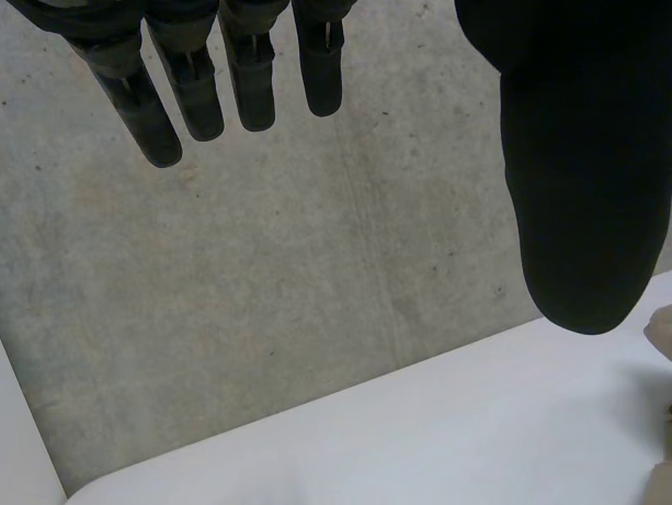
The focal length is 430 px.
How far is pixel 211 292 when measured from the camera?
2.200 feet

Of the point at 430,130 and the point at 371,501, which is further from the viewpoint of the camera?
the point at 430,130

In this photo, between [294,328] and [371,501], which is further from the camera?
[294,328]

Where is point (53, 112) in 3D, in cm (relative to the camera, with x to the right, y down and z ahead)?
(-39.8, -19.7, 59.8)

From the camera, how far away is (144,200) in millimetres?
636

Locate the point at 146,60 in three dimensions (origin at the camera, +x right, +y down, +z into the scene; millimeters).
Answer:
(-273, -276, 616)

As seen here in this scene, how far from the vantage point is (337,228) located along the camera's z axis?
2.314 ft

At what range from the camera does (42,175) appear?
23.73 inches

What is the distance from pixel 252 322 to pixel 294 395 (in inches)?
5.72

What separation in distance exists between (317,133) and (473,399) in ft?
1.513

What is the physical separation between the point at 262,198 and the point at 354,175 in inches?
6.04

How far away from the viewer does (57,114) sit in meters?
0.600

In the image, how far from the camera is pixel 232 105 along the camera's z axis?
2.131ft

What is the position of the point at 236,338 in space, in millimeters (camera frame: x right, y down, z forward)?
(-160, 138, 686)

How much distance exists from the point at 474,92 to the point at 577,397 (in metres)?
0.501

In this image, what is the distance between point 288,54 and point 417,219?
332 millimetres

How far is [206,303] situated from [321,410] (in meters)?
0.248

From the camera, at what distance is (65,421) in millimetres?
641

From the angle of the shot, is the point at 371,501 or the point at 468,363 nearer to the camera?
the point at 371,501

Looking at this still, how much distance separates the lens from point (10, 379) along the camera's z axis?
1.970 feet

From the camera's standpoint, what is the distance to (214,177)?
2.149 ft
